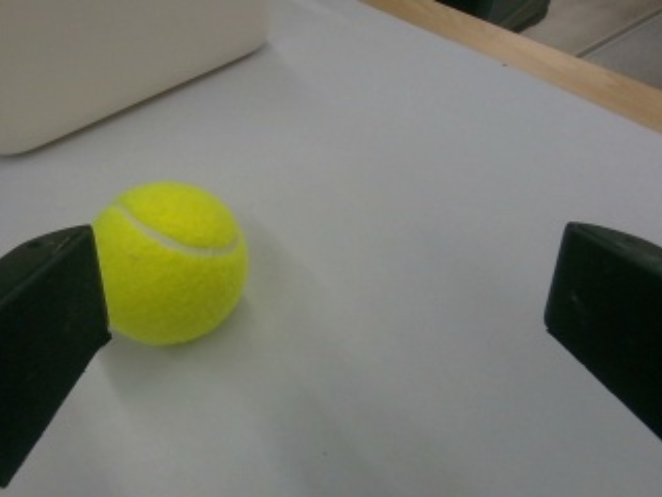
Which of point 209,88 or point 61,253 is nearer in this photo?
point 61,253

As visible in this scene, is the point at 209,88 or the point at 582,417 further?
the point at 209,88

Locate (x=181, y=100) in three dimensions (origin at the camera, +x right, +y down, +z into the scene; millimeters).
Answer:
(-111, -109, 323)

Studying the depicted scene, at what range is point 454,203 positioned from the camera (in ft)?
0.871

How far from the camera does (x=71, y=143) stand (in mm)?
285

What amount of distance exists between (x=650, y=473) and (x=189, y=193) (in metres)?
0.204

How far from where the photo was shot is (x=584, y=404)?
7.53 inches

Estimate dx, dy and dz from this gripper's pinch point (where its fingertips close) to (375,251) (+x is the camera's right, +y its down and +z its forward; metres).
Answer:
(0.024, -0.005, 0.126)

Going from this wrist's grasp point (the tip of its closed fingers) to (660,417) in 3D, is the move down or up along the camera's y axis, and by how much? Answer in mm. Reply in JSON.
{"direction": "down", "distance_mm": 20}

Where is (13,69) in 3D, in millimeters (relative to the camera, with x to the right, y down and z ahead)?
(-175, -99, 232)

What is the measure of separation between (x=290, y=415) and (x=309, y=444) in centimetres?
1.3

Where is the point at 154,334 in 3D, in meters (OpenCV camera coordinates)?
(-0.071, 0.034, 0.174)

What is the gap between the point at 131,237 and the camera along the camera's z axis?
15.9cm

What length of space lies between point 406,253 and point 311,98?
0.158 meters

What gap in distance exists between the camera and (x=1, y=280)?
0.064 meters

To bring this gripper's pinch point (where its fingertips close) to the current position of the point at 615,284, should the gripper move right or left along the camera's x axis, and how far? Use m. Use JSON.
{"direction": "right", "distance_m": 0.049}

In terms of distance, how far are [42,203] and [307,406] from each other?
19.4 cm

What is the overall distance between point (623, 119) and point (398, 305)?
23.5 cm

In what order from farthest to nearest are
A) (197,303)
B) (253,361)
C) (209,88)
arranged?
(209,88), (253,361), (197,303)

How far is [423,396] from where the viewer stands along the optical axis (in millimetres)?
189

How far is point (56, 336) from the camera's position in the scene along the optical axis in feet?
0.232

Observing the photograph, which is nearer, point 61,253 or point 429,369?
point 61,253

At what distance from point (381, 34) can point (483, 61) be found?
0.303 feet

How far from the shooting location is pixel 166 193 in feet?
0.564

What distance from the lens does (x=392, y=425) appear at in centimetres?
18.1

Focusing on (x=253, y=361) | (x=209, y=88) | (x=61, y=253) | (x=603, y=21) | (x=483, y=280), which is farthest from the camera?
(x=603, y=21)

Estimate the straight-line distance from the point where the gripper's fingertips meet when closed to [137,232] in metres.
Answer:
0.085
